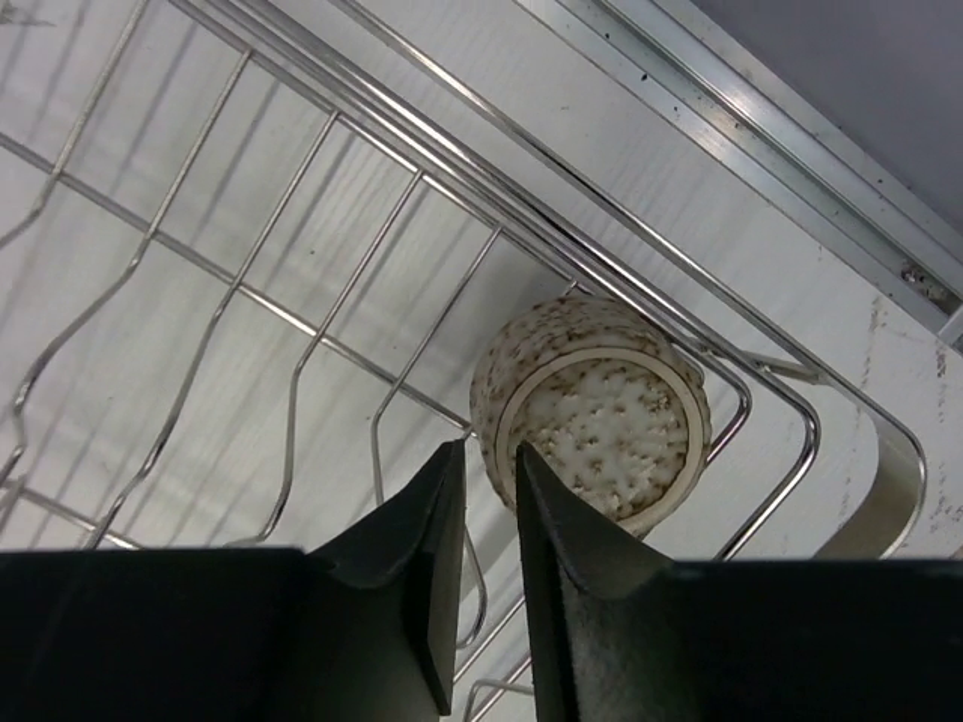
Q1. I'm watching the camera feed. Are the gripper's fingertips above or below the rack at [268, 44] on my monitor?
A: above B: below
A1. B

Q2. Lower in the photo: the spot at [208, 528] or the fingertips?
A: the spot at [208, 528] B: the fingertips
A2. A

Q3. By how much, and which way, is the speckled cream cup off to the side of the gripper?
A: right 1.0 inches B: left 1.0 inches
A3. A

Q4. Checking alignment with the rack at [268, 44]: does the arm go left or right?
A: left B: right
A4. A

